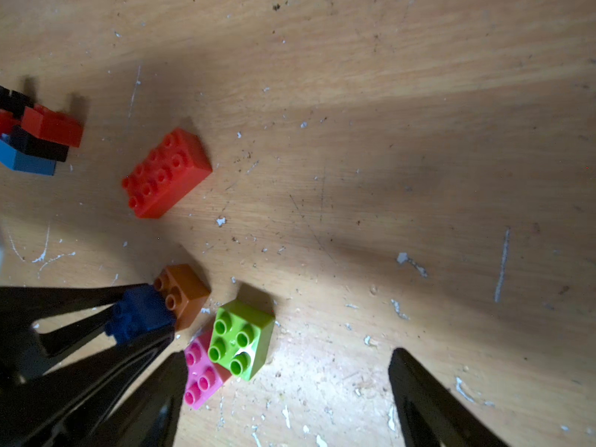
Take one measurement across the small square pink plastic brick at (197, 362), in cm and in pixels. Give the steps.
Physical size ≈ 3.1 cm
Opposite edges: (185, 349), (221, 386)
Size in the image = sqrt((221 - 185)^2 + (386 - 349)^2) = 52 px
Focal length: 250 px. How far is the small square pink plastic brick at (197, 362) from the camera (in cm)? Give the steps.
Distance from the camera = focal length * physical size / size in the image = 250 * 3.1 / 52 = 14.9 cm
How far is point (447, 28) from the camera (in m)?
0.126
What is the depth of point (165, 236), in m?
0.200
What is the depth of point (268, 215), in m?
0.163
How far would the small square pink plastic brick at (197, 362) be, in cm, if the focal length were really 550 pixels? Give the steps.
Distance from the camera = focal length * physical size / size in the image = 550 * 3.1 / 52 = 32.8 cm
